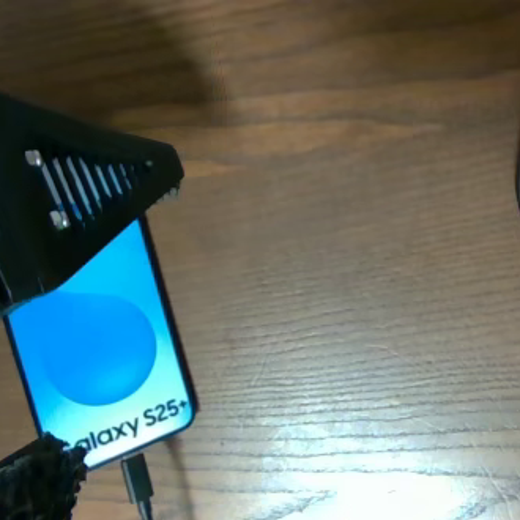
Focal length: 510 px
<question>Side offset from my fingertips to the phone?
1) 11.7 cm right
2) 11.7 cm left</question>
<answer>2)</answer>
<question>Quick check: fingertips to the phone, along the approach axis, how far?
1) 48.1 cm
2) 16.7 cm
3) 28.4 cm
4) 9.8 cm</question>
<answer>2)</answer>
